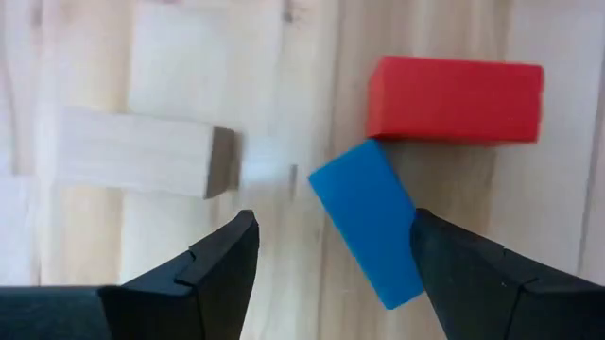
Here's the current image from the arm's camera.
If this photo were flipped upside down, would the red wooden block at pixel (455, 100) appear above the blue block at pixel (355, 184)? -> no
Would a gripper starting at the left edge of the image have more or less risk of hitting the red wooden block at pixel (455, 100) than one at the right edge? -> less
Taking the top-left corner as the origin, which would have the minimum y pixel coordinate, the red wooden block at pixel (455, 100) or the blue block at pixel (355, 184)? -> the red wooden block
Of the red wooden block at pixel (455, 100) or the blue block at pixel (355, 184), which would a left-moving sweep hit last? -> the blue block
